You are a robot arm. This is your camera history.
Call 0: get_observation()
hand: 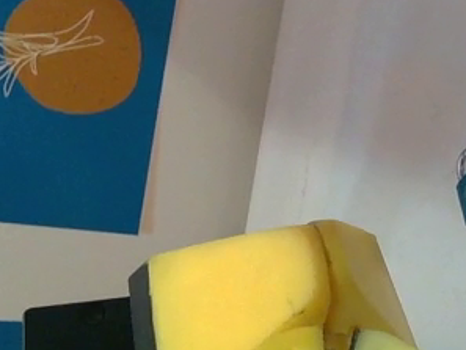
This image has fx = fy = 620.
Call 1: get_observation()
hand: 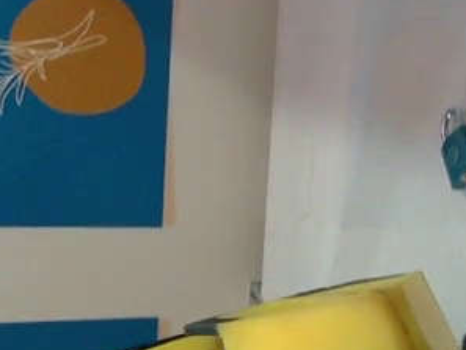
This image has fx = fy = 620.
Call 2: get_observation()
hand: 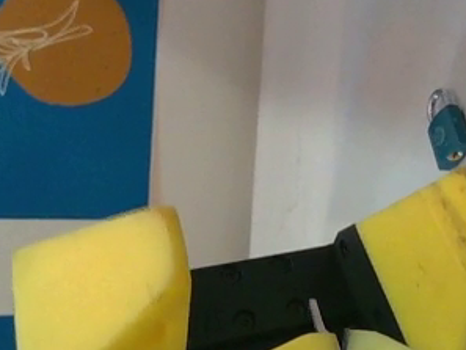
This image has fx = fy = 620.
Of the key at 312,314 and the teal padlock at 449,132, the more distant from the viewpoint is the teal padlock.
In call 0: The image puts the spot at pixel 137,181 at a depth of 826 mm.
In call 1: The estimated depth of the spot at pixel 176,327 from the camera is 869 mm.
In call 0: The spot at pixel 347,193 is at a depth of 498 mm.
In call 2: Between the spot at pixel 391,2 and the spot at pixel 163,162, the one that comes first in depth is the spot at pixel 391,2.
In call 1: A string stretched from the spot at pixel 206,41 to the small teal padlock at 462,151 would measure 558 mm.
